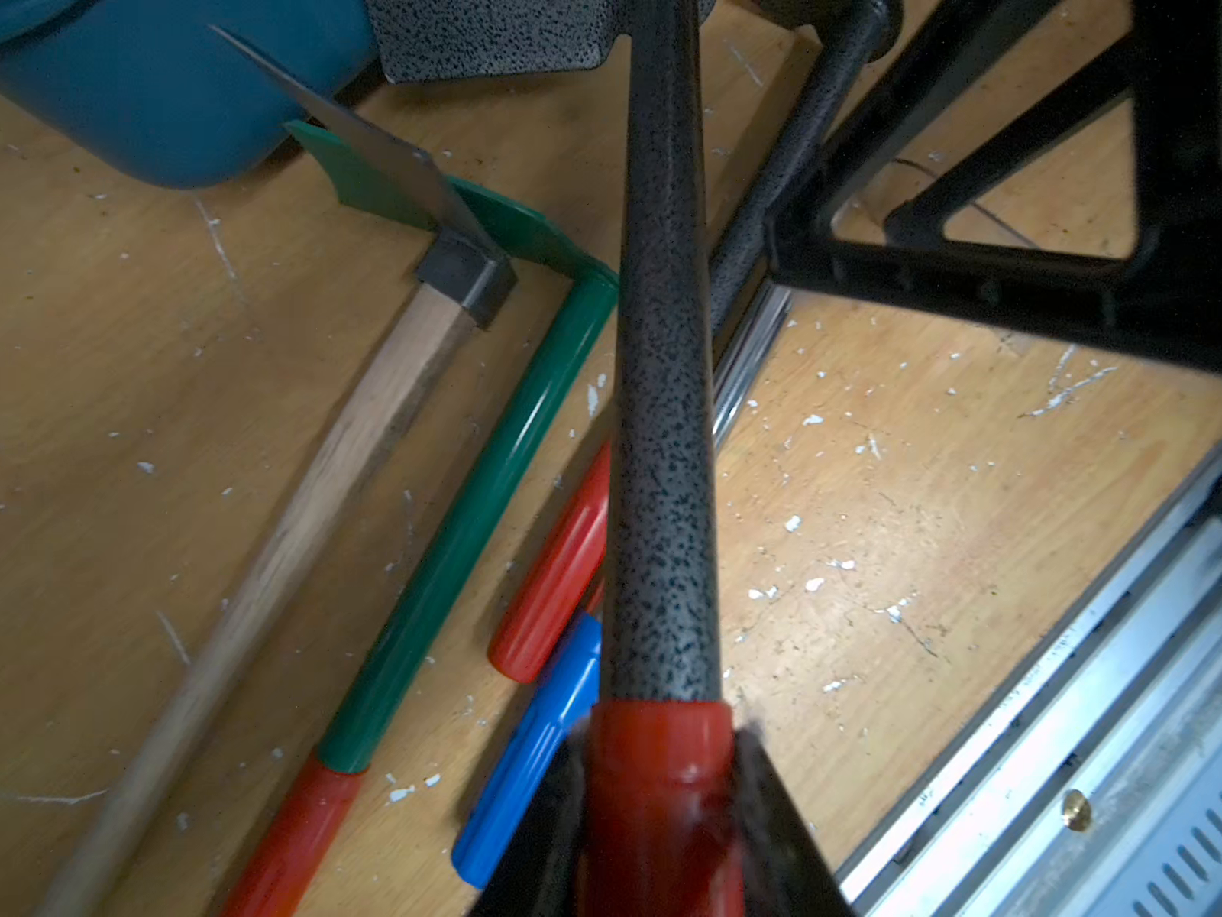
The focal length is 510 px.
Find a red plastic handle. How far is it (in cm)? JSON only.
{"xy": [277, 876], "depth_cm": 20.9}
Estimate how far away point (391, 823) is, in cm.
23.2
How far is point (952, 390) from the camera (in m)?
0.27
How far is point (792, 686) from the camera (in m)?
0.25
